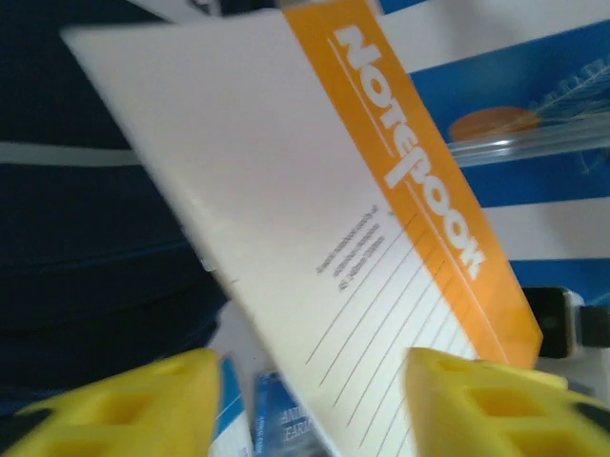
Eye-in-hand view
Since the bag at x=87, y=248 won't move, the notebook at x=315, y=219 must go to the left in the image to meet it.
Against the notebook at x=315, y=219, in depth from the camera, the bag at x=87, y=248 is farther.
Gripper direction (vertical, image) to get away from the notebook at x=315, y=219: down.
